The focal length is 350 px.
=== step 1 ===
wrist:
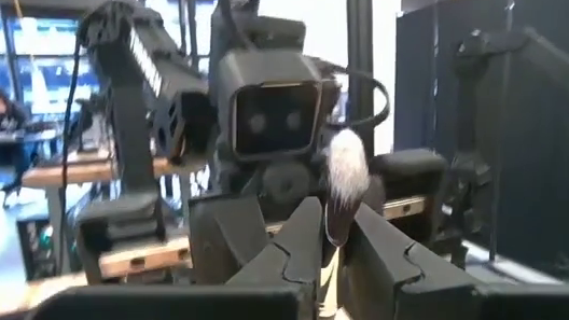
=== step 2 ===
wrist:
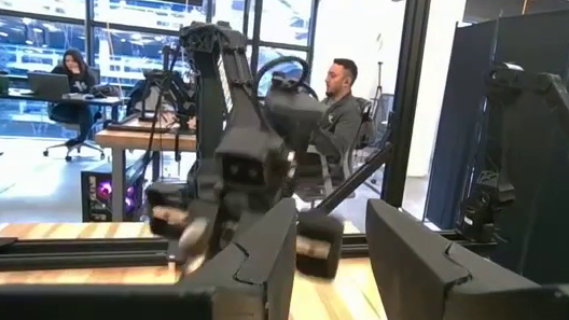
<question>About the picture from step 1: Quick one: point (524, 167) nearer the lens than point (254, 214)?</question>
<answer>no</answer>
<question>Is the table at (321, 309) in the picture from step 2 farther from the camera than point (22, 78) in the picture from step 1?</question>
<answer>no</answer>
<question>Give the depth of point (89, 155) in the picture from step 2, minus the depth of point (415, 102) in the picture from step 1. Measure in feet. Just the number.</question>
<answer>4.7</answer>
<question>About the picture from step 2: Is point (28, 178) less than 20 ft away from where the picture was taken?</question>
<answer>yes</answer>
